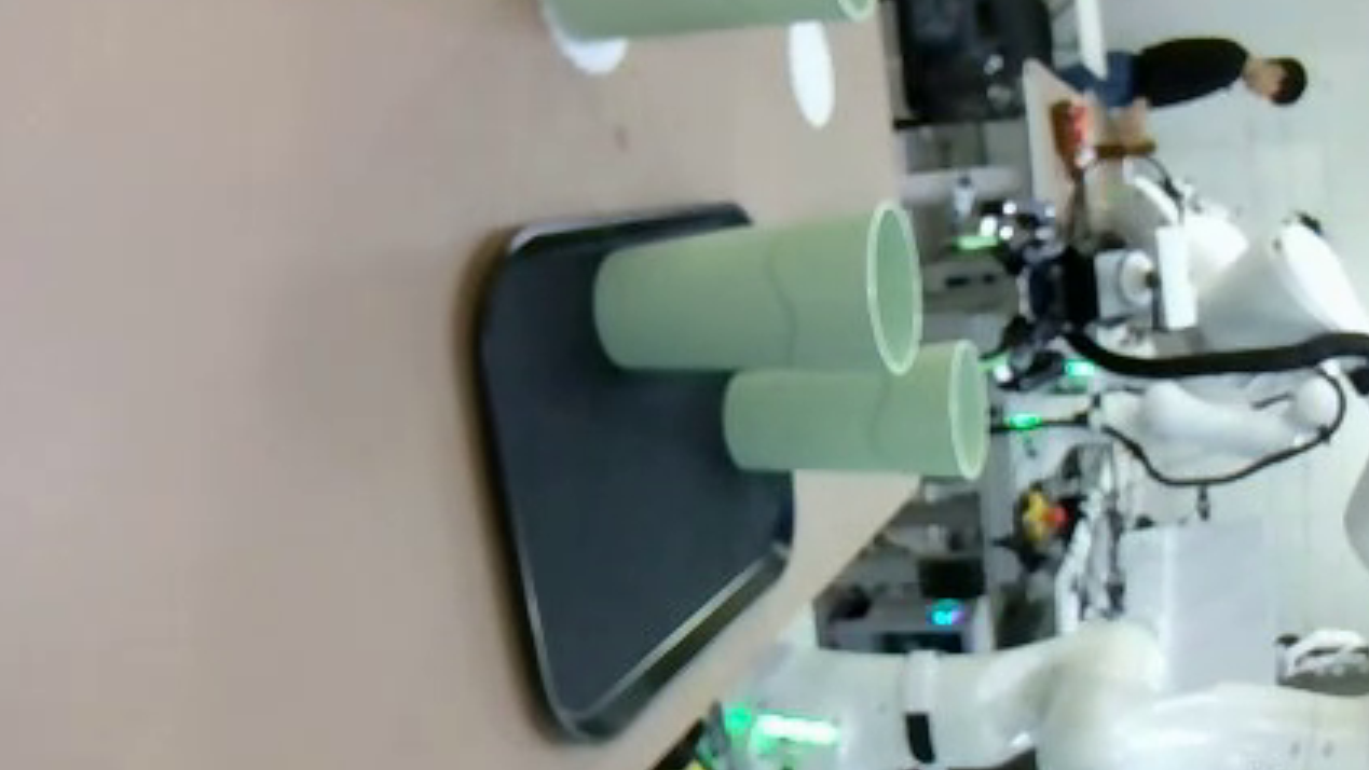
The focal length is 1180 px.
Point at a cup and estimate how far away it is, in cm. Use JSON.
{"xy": [758, 296], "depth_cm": 58.0}
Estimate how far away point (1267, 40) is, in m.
4.934
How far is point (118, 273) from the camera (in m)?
0.332
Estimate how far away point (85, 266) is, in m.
0.320
